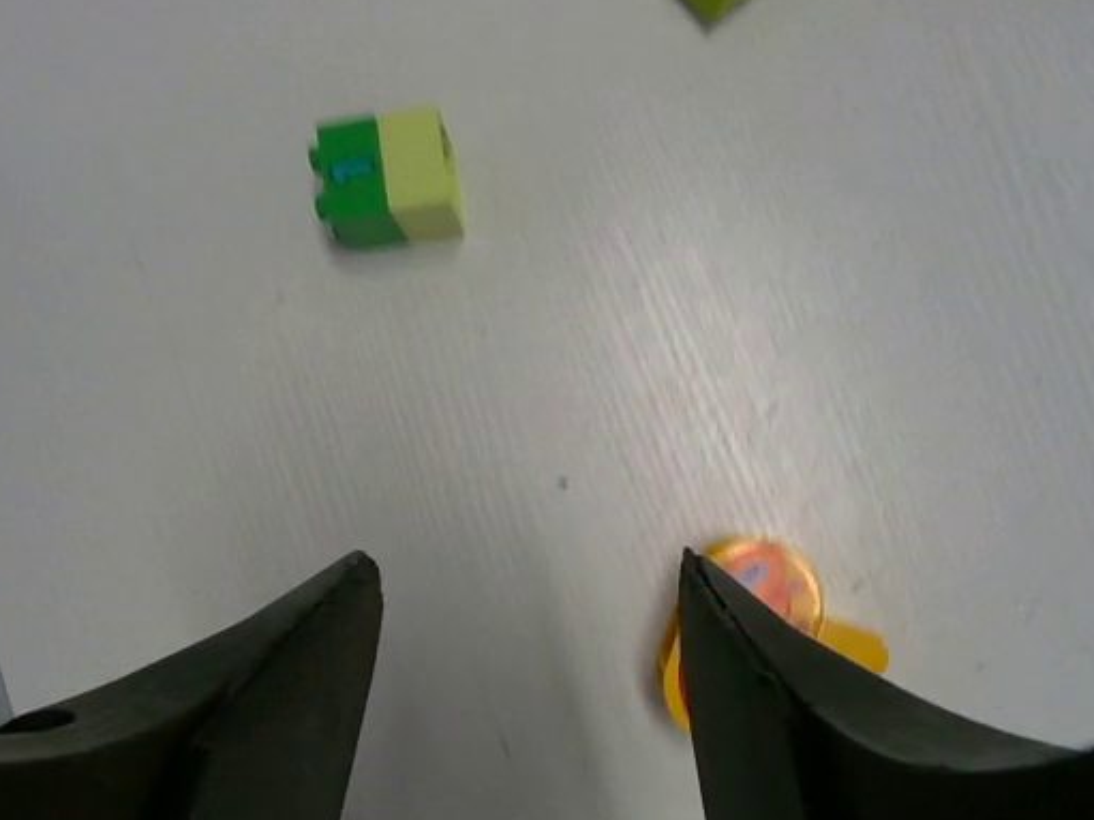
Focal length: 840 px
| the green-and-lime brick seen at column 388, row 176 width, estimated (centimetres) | 4 |
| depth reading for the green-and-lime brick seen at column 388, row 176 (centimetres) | 26 |
